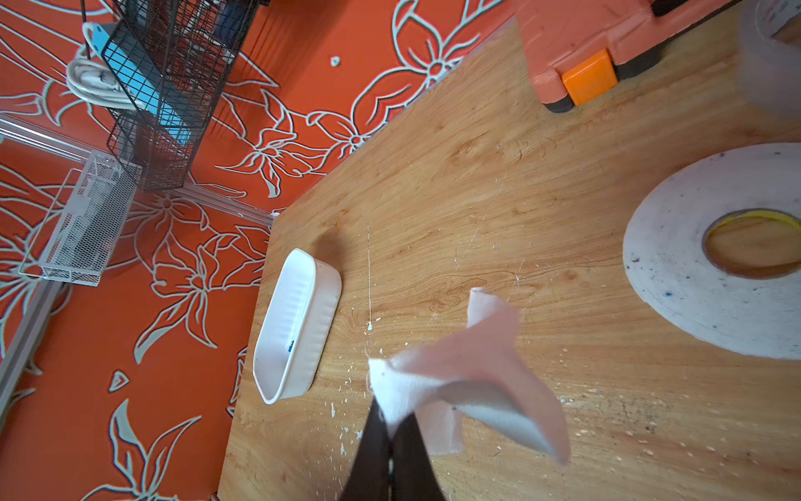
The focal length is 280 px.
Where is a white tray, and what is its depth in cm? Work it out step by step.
Pixel: (307, 312)
Endpoints: (271, 403), (317, 259)
Size in pixels = √((317 - 271)² + (403 - 259)²) = 151 px
Actual size ≈ 25.2 cm
Distance = focal length × actual size / size in pixels = 280 × 25.2 / 151 = 46.7 cm
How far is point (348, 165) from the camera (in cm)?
64.3
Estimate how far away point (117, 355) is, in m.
0.672
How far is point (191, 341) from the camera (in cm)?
77.5
